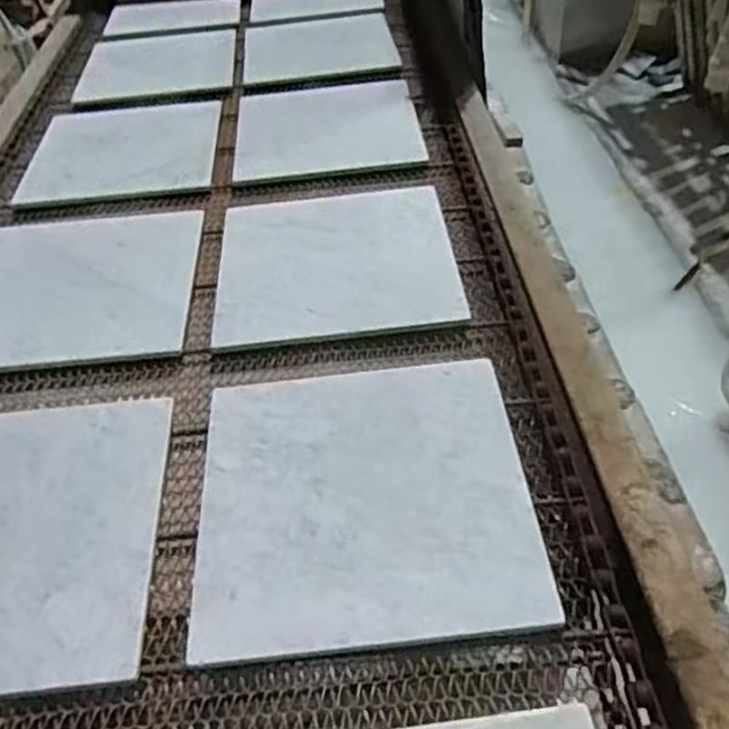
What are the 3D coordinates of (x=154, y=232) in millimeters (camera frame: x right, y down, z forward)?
(-289, -181, 1002)

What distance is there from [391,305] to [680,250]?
1.479 metres

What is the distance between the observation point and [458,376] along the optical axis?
0.767m

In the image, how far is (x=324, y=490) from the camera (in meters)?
0.682

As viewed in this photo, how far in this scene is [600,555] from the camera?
0.617 m

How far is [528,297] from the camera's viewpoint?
86.5 cm

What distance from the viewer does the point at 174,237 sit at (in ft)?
3.257

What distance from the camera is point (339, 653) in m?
0.576

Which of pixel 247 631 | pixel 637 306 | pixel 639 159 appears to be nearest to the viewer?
pixel 247 631

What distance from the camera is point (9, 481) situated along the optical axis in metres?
0.710

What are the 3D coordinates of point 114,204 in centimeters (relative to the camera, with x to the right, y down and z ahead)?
(-36.5, -23.3, 106.5)

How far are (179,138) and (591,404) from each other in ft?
2.669

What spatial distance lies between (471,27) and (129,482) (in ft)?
3.218

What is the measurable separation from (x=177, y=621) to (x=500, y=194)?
2.352 feet

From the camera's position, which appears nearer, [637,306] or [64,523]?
[64,523]

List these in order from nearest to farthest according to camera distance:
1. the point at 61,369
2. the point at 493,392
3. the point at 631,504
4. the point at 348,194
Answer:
the point at 631,504, the point at 493,392, the point at 61,369, the point at 348,194

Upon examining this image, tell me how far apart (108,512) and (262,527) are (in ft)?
0.498

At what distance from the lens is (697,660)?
0.547m

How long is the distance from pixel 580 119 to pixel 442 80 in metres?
1.418

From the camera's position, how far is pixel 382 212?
101.8 centimetres

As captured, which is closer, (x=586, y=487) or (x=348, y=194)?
(x=586, y=487)

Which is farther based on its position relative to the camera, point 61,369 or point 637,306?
point 637,306

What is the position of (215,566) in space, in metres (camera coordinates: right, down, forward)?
(-0.129, 0.176, 0.634)
